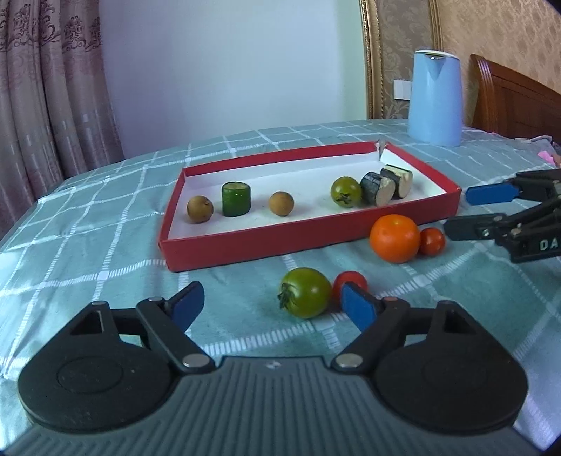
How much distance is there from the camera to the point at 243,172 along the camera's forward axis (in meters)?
0.363

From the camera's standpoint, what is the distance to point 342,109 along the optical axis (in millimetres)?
1088

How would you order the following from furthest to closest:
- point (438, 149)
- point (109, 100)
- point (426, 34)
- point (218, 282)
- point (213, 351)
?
point (109, 100)
point (426, 34)
point (438, 149)
point (218, 282)
point (213, 351)

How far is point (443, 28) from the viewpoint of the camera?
768 millimetres

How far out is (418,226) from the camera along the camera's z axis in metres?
0.239

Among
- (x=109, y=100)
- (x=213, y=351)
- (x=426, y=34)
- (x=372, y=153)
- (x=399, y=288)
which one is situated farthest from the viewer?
(x=109, y=100)

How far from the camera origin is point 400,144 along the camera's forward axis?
0.489m

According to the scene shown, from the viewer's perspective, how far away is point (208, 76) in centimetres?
100.5

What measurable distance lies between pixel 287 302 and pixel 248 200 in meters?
0.148

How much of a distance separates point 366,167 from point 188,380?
383mm

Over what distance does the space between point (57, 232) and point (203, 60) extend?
3.252ft

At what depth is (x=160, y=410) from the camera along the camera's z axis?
41mm

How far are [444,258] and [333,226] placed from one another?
0.354 ft

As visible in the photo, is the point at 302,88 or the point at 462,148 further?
the point at 302,88

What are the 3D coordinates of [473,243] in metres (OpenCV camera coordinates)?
(0.199, 0.021, 0.203)

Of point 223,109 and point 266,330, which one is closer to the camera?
point 266,330

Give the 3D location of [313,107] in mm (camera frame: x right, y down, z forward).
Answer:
(179, -514, 1089)

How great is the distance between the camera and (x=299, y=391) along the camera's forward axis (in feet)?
0.164

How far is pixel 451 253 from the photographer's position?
0.653 feet

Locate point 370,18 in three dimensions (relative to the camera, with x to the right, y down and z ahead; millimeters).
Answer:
(395, -829, 768)

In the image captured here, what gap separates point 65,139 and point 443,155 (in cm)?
117.2

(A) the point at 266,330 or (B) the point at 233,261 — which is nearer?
(A) the point at 266,330

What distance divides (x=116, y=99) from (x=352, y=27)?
1.142m
